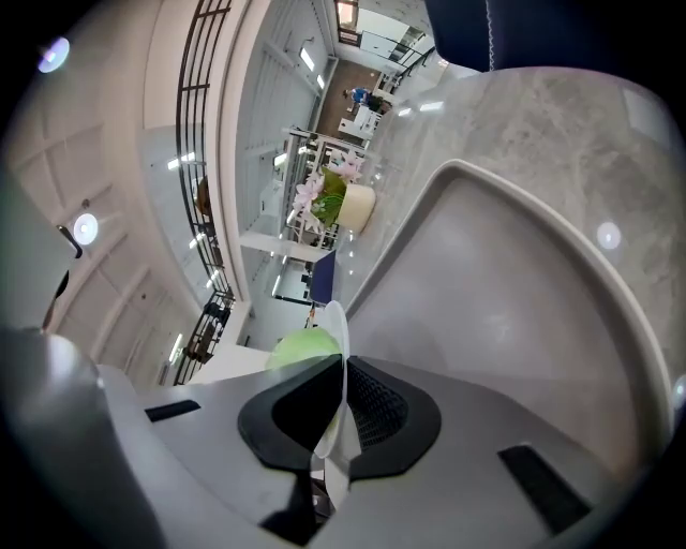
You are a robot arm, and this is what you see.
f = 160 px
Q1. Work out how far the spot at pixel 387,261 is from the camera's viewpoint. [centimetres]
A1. The depth is 19.8 centimetres.

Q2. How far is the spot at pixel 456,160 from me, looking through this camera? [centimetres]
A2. 9.8 centimetres.

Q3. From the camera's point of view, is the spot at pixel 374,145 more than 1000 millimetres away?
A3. No.

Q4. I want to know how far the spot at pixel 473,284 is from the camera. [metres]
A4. Looks like 0.088 metres.

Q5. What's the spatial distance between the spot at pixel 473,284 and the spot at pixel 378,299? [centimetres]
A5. Around 13.5 centimetres, point to point.

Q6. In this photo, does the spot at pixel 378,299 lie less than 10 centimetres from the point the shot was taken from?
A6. No.

